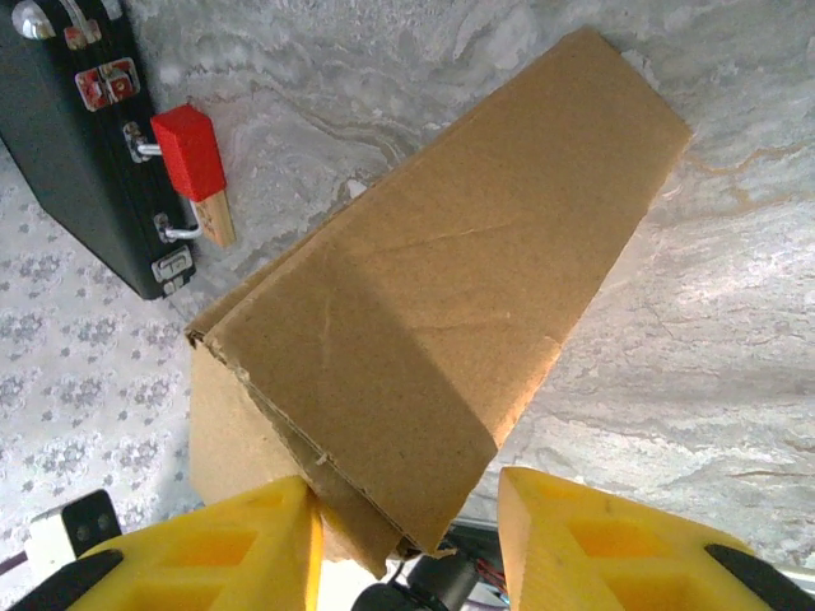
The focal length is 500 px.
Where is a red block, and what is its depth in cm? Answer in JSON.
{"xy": [185, 134], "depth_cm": 34.0}
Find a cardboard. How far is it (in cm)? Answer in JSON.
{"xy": [375, 363], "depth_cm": 8.9}
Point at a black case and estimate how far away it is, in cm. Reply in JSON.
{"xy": [71, 153], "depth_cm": 37.8}
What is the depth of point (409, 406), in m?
0.089
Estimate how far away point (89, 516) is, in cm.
32.0
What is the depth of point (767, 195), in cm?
16.1
